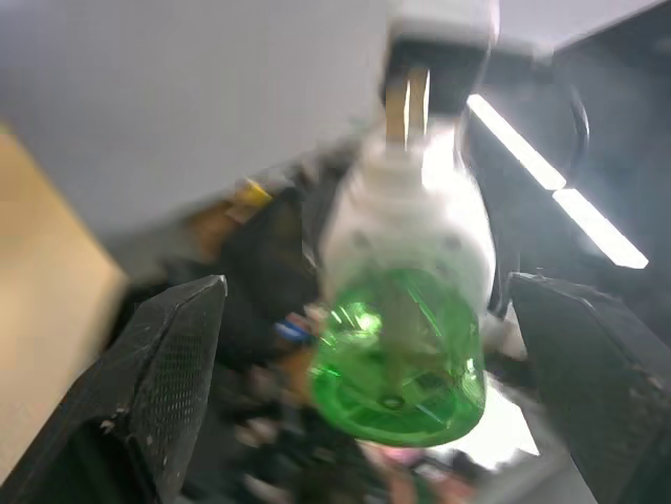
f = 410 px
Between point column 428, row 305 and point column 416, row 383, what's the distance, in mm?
19
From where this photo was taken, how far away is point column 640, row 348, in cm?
6.5
